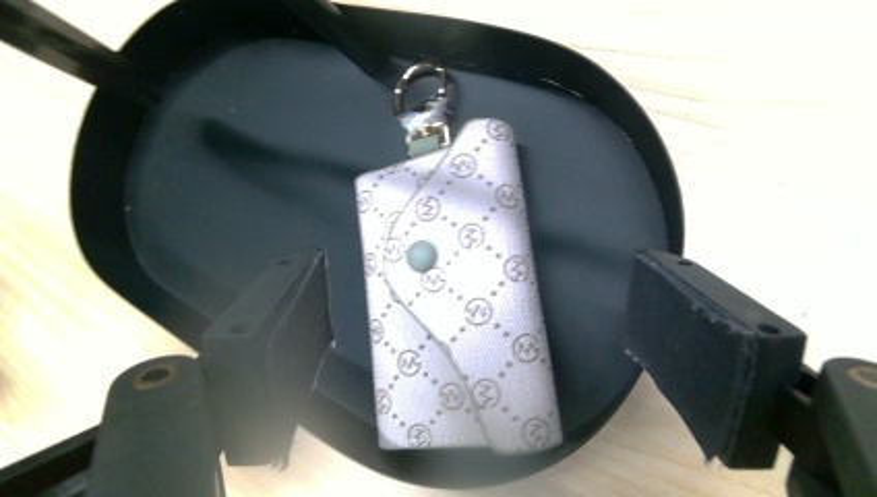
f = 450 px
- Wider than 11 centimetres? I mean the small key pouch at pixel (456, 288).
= no
